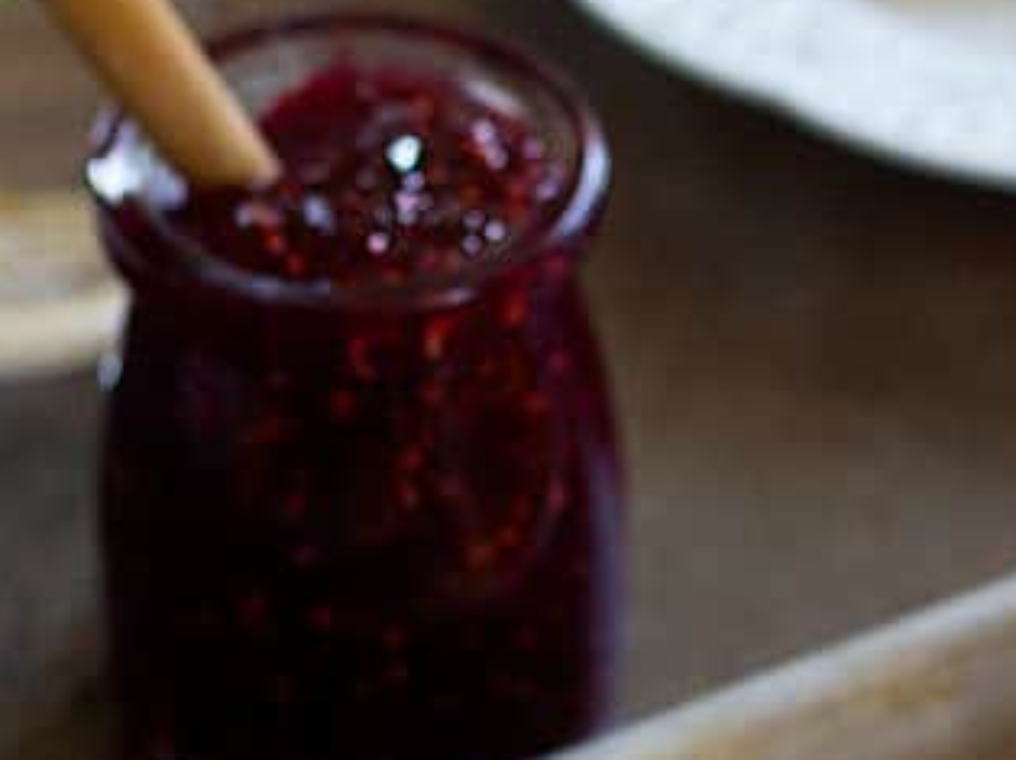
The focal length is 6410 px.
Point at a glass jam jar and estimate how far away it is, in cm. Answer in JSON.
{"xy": [357, 428], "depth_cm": 74.0}
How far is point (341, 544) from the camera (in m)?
0.75
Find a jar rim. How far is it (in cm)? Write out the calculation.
Position in the image: (357, 292)
Endpoints: (101, 218), (603, 143)
Size in the image = sqrt((603 - 101)**2 + (218 - 143)**2) = 508 px
True size ~ 5.8 cm
Distance from the camera = focal length * true size / size in the image = 6410 * 5.8 / 508 = 73.2 cm
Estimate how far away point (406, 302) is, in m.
0.73
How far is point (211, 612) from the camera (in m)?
0.76
